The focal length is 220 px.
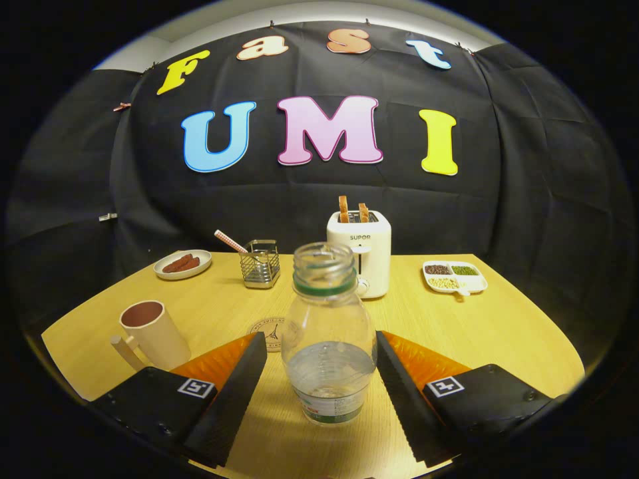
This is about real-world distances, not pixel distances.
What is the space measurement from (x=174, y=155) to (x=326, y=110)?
0.62 m

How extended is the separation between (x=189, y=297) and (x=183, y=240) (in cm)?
52.4

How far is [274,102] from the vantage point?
1.987 feet

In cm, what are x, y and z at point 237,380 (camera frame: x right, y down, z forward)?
(-4.1, 8.0, 8.1)

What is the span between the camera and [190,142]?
2.164 feet

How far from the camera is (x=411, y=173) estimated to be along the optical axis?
646mm

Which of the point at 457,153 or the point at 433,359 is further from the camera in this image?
the point at 457,153

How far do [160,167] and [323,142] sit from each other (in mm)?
695

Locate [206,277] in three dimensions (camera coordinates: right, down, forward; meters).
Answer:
(-0.313, 0.116, 0.540)

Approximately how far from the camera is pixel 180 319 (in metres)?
0.33

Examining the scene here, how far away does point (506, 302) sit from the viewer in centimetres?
31.5

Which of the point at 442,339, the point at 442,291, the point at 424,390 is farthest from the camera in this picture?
the point at 442,291

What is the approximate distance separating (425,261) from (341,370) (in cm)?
50.0

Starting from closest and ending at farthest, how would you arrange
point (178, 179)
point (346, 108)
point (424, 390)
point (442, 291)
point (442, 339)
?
point (424, 390), point (442, 339), point (442, 291), point (346, 108), point (178, 179)

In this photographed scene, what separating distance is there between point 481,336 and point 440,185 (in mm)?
586

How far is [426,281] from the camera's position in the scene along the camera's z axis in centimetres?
42.8

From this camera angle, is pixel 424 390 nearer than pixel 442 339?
Yes

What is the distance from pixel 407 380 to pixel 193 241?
941 millimetres

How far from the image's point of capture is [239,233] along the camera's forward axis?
756mm

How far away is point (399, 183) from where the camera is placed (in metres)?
0.66

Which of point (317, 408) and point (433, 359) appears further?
point (317, 408)

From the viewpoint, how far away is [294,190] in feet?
2.26

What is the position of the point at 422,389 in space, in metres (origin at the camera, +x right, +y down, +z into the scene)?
(0.046, 0.076, 0.066)
